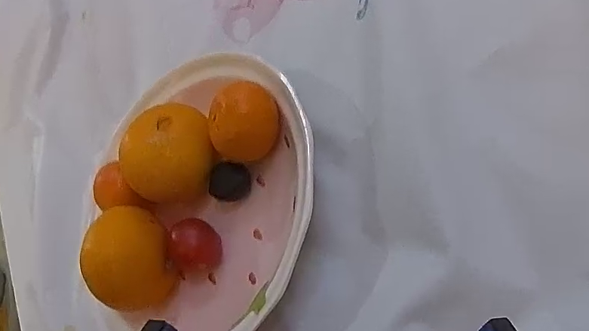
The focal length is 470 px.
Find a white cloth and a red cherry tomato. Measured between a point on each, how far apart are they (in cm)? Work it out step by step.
White cloth: at (573, 155), depth ≈ 16.5 cm
Red cherry tomato: at (194, 243), depth ≈ 25.0 cm
Difference across the image ≈ 17.6 cm
Depth difference = 25.0 - 16.5 = 8.5 cm
Distance = √(difference across the image² + depth difference²) = √(17.6² + 8.5²) = 19.5 cm
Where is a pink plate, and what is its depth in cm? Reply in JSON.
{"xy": [298, 155], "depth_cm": 22.9}
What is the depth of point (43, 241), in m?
0.323
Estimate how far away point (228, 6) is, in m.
0.310
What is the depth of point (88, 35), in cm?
40.2
